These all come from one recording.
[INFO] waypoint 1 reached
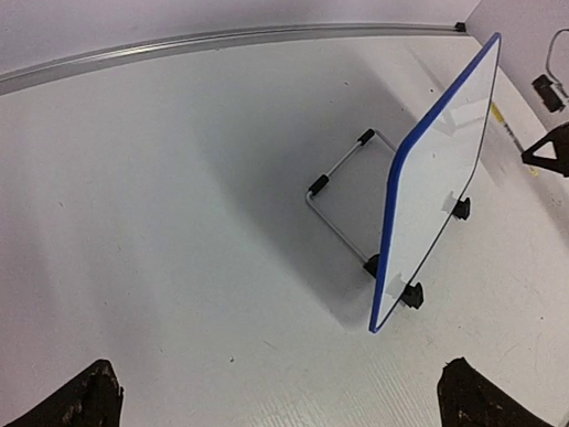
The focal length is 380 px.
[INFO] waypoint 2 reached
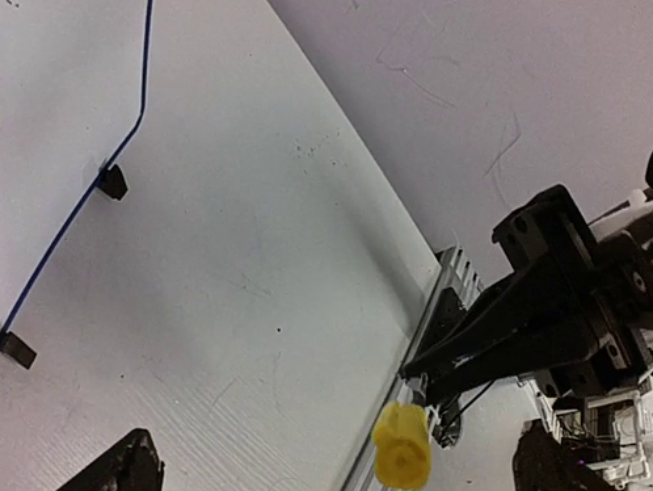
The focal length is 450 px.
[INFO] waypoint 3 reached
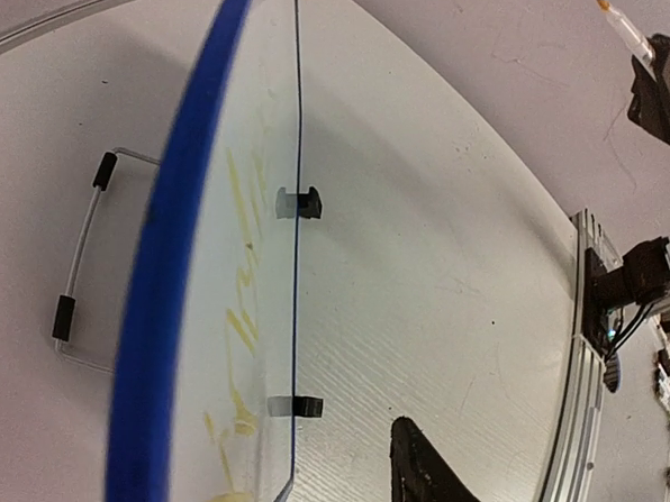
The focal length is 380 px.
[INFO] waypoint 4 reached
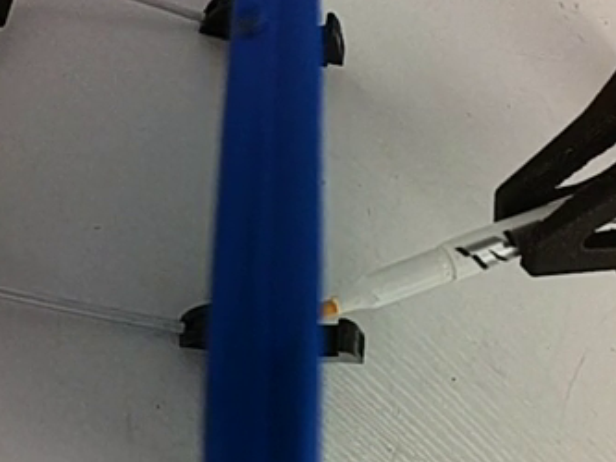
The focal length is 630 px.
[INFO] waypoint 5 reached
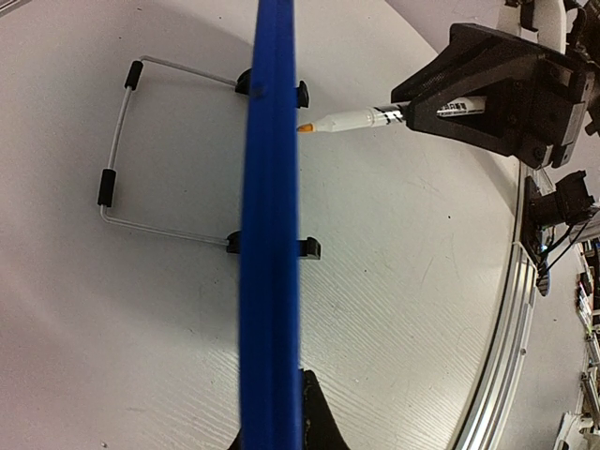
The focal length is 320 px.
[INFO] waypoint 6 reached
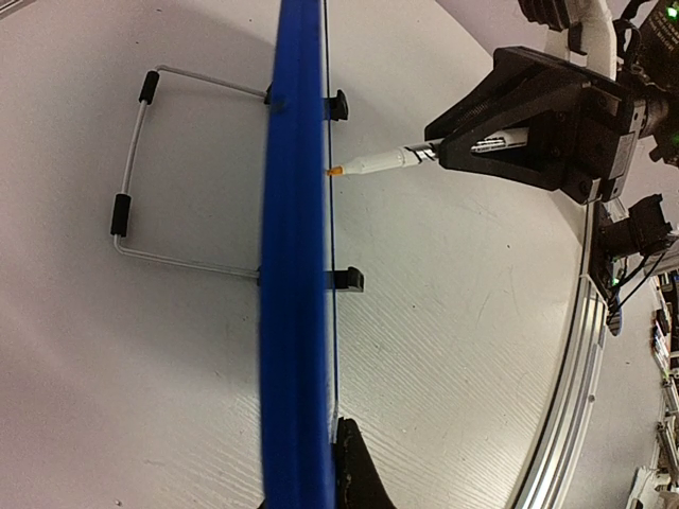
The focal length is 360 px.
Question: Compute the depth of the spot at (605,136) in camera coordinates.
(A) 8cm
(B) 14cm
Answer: B

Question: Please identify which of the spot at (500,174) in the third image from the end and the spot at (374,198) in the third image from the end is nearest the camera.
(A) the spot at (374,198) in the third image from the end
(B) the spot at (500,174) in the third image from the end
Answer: A

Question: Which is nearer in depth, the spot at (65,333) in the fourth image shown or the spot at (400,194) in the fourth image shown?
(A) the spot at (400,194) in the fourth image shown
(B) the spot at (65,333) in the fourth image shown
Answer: B

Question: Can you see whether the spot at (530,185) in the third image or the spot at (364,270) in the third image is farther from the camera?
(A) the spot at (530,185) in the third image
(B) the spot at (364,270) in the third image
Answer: A

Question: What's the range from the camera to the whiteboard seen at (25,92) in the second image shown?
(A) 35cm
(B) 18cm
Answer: B

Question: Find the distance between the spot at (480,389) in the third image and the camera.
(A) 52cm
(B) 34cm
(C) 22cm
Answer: B

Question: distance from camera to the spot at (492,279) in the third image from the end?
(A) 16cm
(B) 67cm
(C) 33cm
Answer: C

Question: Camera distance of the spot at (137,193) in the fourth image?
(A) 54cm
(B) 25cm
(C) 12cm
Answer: B

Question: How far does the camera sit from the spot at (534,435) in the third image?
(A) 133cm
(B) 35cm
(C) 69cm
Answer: B

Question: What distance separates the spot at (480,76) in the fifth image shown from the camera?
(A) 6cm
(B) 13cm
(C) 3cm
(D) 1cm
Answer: B

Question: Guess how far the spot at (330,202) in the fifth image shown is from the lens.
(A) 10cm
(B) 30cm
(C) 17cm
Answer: B

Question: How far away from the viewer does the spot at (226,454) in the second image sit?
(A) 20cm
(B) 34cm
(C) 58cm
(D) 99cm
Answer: B

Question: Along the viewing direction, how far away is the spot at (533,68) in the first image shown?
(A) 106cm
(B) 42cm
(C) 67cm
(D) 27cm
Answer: C

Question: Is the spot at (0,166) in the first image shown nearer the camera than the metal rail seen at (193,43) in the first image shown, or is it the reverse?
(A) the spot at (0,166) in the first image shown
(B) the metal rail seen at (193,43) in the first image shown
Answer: A

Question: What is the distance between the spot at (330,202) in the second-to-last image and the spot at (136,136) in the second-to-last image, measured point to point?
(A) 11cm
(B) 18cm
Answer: B

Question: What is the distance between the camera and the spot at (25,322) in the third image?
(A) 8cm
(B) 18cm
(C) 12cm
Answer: B

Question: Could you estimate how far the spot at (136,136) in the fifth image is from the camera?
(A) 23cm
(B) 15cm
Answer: A

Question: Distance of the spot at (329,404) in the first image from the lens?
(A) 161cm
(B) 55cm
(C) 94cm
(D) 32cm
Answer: D

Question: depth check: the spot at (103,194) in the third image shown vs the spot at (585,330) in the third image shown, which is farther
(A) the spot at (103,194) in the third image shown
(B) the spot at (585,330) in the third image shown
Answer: B

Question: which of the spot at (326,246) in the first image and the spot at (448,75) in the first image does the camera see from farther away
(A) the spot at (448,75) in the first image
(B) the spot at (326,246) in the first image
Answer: A

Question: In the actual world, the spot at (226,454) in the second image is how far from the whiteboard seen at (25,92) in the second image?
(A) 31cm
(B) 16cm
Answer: A

